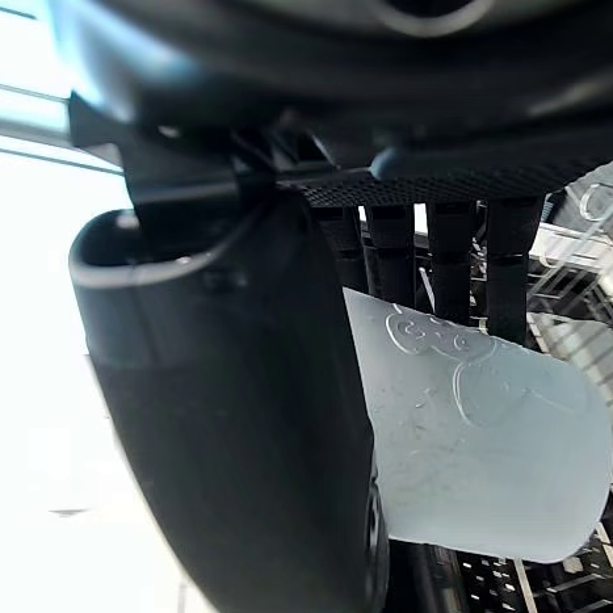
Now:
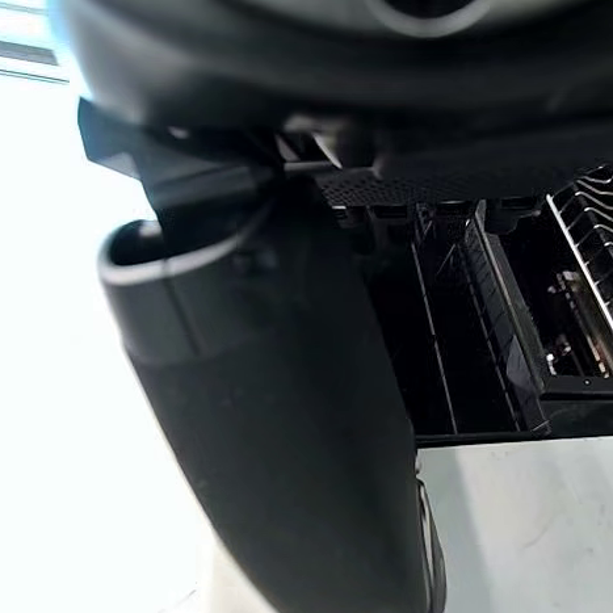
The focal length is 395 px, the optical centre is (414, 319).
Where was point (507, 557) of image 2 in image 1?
out of view
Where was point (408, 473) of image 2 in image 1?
on the gripper
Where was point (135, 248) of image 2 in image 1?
on the gripper
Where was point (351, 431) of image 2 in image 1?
on the gripper
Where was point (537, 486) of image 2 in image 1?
out of view
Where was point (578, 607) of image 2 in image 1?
out of view
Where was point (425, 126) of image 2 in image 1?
on the gripper
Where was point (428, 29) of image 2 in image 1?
on the gripper
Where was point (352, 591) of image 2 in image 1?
on the gripper
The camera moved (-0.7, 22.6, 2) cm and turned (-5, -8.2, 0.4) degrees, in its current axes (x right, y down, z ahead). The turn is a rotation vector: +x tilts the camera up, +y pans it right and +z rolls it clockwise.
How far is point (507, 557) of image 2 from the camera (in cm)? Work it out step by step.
In image 1: out of view, so can't triangulate
Estimated depth ≈ 16.0 cm
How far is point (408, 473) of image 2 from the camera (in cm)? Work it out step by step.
In image 1: it moves with the camera, so can't triangulate
Estimated depth ≈ 7.3 cm
